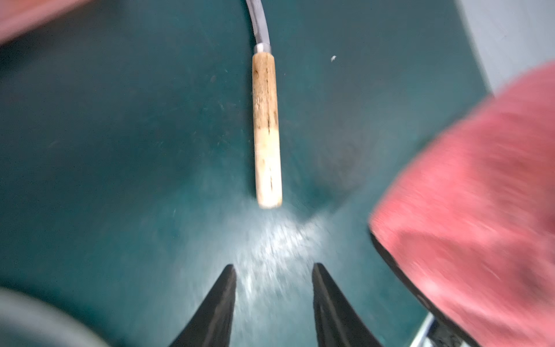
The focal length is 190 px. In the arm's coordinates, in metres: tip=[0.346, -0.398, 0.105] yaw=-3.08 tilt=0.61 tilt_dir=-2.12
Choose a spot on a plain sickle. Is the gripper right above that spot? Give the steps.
Plain sickle: pixel (266, 126)
Spot straight below the gripper: (239, 230)
Gap right in the image ≈ 0.018 m
Gap up in the image ≈ 0.086 m
Image right, in the arm's axes = (cos(yaw), sin(yaw)) = (cos(-3.08), sin(-3.08)) = (-0.998, -0.062)
Image up, in the arm's axes = (-sin(yaw), cos(yaw)) = (0.062, -0.998)
Move = gap right · image right + gap up · image up = 0.018 · (-0.998, -0.062) + 0.086 · (0.062, -0.998) = (-0.013, -0.087) m
Target = tip + move = (0.346, -0.398) + (-0.013, -0.087) = (0.333, -0.485) m
Distance to move = √((-0.013)² + (-0.087)²) = 0.088 m
Lined up (within 0.02 m)? 0.088 ≥ 0.02, so no
